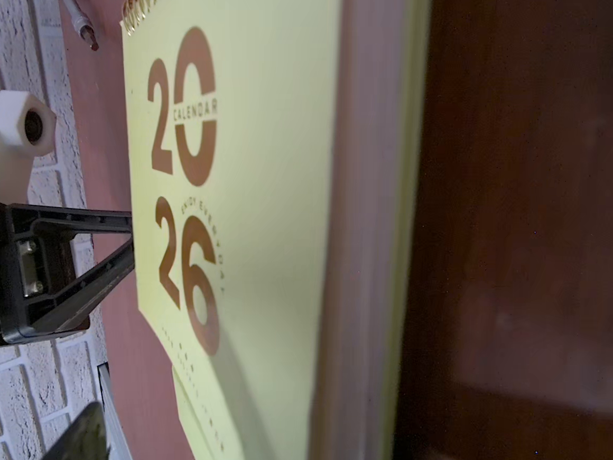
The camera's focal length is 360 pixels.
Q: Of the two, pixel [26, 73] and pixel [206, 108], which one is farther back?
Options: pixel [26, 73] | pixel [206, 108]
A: pixel [26, 73]
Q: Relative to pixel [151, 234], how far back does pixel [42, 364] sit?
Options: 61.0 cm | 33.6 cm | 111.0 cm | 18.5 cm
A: 33.6 cm
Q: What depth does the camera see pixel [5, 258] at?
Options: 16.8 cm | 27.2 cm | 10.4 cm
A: 16.8 cm
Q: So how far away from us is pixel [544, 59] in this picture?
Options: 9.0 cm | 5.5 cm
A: 5.5 cm
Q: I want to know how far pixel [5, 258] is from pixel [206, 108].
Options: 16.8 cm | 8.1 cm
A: 16.8 cm
